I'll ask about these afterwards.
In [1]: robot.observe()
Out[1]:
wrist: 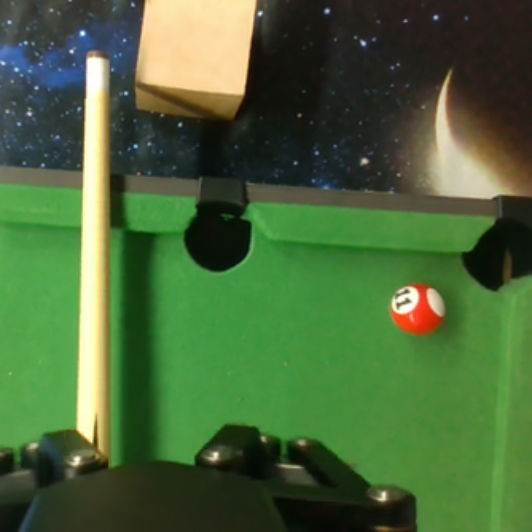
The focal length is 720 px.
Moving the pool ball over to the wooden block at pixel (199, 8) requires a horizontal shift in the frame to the left.
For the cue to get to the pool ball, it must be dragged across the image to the right.
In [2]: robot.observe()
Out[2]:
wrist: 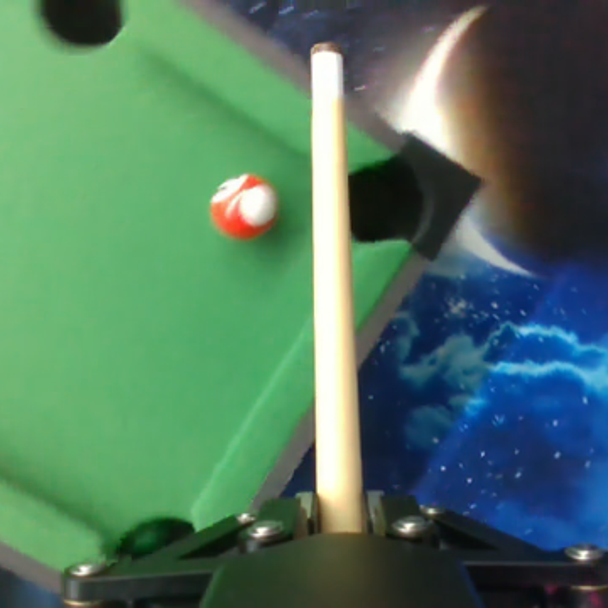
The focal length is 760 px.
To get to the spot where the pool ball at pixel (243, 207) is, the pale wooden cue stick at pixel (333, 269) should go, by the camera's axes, 4 cm left, 3 cm up and 11 cm forward.
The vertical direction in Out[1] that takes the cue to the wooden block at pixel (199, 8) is up.
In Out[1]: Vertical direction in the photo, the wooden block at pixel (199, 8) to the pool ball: down.
